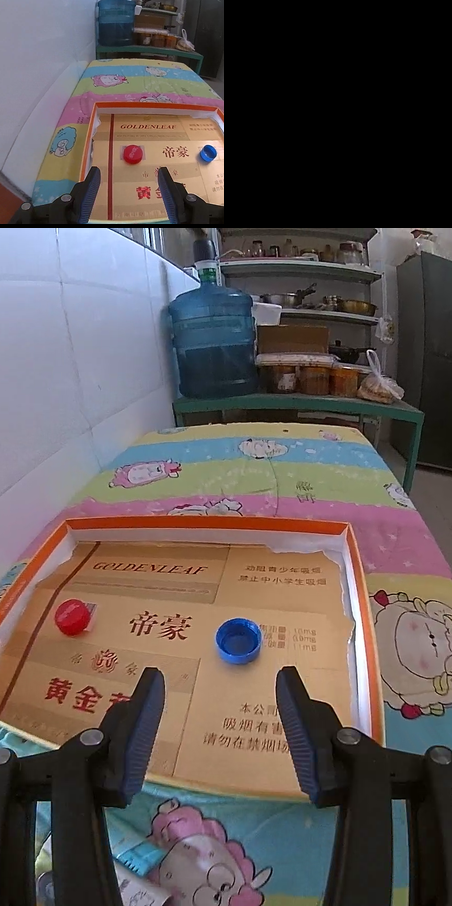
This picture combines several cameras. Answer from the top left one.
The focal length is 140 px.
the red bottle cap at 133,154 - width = 3.2 centimetres
